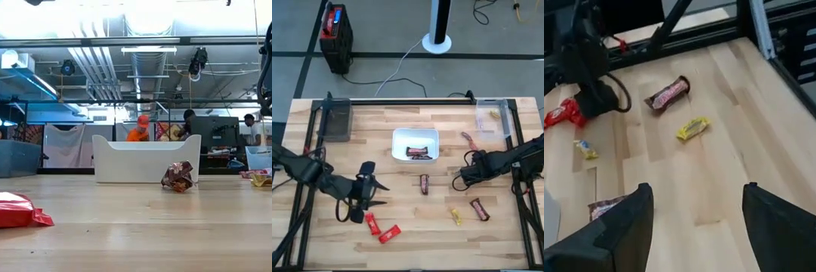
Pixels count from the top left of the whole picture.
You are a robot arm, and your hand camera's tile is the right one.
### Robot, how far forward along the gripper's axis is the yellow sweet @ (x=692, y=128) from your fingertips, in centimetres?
32.6 cm

